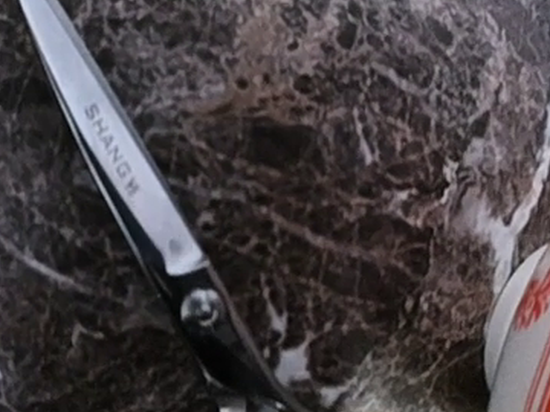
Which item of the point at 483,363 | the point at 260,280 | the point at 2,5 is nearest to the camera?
the point at 2,5

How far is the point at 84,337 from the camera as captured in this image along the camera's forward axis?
0.089 meters

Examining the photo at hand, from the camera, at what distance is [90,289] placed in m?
0.088

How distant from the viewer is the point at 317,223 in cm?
10.1

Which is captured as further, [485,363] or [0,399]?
[485,363]

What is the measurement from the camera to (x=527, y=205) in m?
0.118

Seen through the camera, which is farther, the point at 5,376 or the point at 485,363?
the point at 485,363

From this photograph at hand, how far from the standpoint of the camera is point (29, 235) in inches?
3.31

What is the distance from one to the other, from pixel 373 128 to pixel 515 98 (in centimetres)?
4.1

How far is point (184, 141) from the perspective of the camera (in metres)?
0.091

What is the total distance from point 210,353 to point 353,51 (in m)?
0.064

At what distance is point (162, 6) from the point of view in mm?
87

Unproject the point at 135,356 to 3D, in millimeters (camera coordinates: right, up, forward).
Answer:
(-26, -28, 92)

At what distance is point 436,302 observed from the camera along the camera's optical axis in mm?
112

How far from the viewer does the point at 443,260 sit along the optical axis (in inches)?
4.38

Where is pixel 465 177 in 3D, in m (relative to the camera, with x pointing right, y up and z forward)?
(0.042, 0.006, 0.111)

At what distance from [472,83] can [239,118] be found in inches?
2.14

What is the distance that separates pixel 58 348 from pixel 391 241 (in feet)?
0.225

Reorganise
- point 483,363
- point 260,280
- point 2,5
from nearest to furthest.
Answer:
1. point 2,5
2. point 260,280
3. point 483,363

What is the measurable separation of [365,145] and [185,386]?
2.31 inches

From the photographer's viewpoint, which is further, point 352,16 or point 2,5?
point 352,16

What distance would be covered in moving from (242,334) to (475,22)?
0.278 feet

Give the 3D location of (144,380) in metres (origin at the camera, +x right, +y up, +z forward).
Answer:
(-0.024, -0.033, 0.093)
